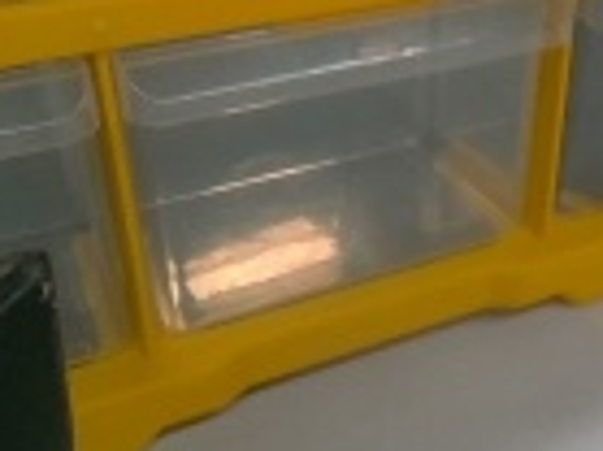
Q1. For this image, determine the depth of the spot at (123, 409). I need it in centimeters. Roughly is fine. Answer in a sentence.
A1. The camera's distance to the spot at (123, 409) comes out to 24 centimetres.

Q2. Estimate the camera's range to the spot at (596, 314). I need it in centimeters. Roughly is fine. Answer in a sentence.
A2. The spot at (596, 314) appears at a camera distance of 29 centimetres.

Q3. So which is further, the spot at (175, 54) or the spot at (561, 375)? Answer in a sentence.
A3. Between the spot at (175, 54) and the spot at (561, 375), the object deeper in the scene is the spot at (561, 375).

